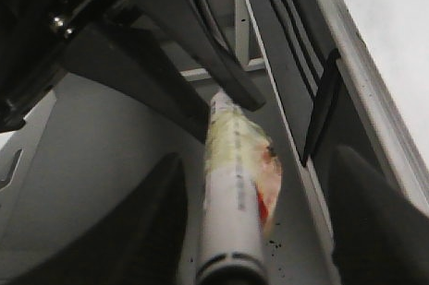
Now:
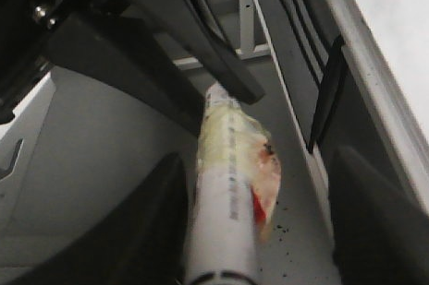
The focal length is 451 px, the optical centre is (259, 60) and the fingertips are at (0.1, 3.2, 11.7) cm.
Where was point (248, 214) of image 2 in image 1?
[254, 207]
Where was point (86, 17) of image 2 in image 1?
[101, 27]
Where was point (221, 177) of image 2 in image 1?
[229, 175]
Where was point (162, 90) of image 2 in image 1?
[169, 98]
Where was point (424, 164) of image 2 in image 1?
[415, 172]
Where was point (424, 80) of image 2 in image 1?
[416, 92]
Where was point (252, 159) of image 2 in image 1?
[256, 159]
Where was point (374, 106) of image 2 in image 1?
[368, 116]
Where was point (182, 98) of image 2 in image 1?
[189, 105]
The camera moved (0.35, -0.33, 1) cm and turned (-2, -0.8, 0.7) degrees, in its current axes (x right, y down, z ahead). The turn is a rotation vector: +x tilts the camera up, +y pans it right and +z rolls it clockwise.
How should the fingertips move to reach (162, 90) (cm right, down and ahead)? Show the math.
In image 1: (169, 98)
Lens distortion: small
With the camera's turn undone = (169, 98) rotated by (2, 0.8, -0.7) degrees = (176, 83)
Shift in x = 176 − 162 = 14 px
Pixels from centre = 176 − 259 = -83 px
Depth = (focal length × move right − pixels from centre × move ahead) ÷ shift = (451 × 0.35 − (-83) × 1) ÷ 14 = (157.85 − (-83)) ÷ 14 = 240.85 ÷ 14 = 17.2 cm
Right of the camera = (x − centre x) × depth ÷ focal length = (162 − 259) × 17.2 ÷ 451 = -3.7 cm
Down from the camera = (y − centre y) × depth ÷ focal length = (90 − 60) × 17.2 ÷ 451 = 1.1 cm
Offset = (right, down, depth) − fingertips = (-3.7, 1.1, 17.2) − (0.1, 3.2, 11.7) = (-3.8, -2.1, 5.5) cm
Is that point where the fingertips would close? no
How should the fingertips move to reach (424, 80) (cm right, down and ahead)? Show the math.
In image 1: (416, 92)
Lens distortion: small
With the camera's turn undone = (416, 92) rotated by (2, 0.8, -0.7) degrees = (423, 74)
Shift in y = 74 − 80 = -6 px, too small to triangulate
Depth ≈ 27.2 cm
Right of the camera = (x − centre x) × depth ÷ focal length = (424 − 259) × 27.2 ÷ 451 = 10.0 cm
Down from the camera = (y − centre y) × depth ÷ focal length = (80 − 60) × 27.2 ÷ 451 = 1.2 cm
Offset = (right, down, depth) − fingertips = (10.0, 1.2, 27.2) − (0.1, 3.2, 11.7) = (9.9, -2.0, 15.5) cm
Is that point where the fingertips would close? no
